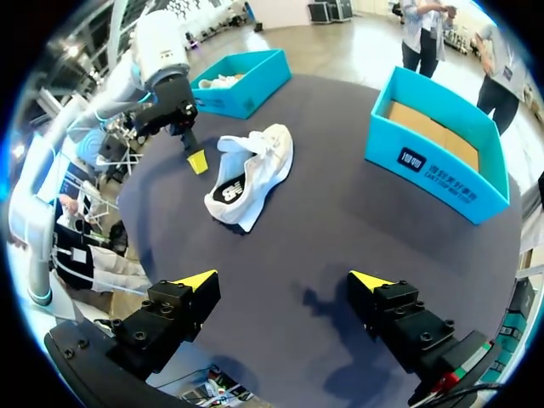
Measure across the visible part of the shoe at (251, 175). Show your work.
Real size ≈ 14.2 cm
Endpoints: (219, 168), (280, 182)
Size in pixels = √((280 − 219)² + (182 − 168)²) = 63 px
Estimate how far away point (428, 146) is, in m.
0.228
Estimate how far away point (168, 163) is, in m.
0.605
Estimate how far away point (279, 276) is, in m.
0.354
